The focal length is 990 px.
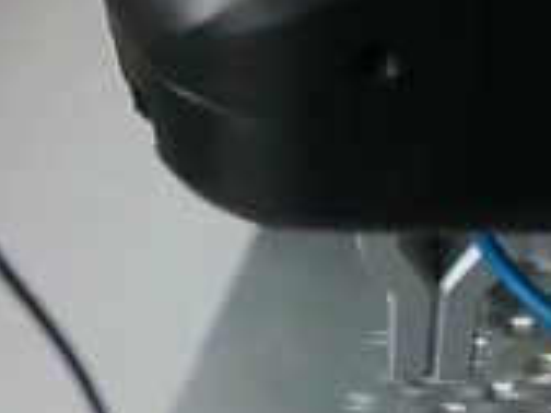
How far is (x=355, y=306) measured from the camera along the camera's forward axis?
267 millimetres

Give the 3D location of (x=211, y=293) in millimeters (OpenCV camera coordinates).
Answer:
(-19, 26, 297)

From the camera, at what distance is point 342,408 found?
0.815 feet

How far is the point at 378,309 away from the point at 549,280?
46 millimetres

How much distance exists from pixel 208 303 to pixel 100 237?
0.051m

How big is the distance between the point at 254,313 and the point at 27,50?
18.0 cm

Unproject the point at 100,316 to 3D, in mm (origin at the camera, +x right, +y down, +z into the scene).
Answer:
(-53, 33, 305)

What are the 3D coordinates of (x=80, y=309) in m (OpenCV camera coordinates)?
(-0.059, 0.032, 0.308)

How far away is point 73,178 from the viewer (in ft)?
1.142

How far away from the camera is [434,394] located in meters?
0.244

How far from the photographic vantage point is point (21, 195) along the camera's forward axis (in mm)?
350

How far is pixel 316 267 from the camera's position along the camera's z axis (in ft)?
0.917

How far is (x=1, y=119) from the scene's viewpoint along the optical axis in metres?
0.380

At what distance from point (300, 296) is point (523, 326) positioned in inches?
2.44

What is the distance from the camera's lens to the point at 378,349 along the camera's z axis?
0.256m

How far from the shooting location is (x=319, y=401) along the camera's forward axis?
25.2 cm
